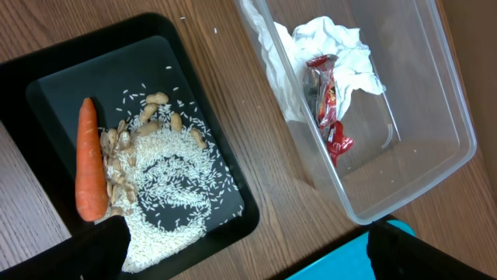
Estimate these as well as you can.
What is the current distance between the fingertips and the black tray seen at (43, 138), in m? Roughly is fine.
0.29 meters, roughly.

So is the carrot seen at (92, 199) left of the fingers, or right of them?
Looks like left.

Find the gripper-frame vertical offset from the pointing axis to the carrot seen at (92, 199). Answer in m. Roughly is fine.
The gripper's vertical error to the carrot seen at (92, 199), expressed in its own frame, is 0.10 meters down.

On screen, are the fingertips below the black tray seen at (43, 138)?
Yes.

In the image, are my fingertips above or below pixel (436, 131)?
The fingertips appear below pixel (436, 131) in the image.

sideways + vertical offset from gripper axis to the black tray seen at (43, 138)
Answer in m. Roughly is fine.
You'd move 0.23 meters to the left and 0.05 meters down.

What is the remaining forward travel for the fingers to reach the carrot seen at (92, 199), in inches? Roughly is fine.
About 6 inches along the axis.

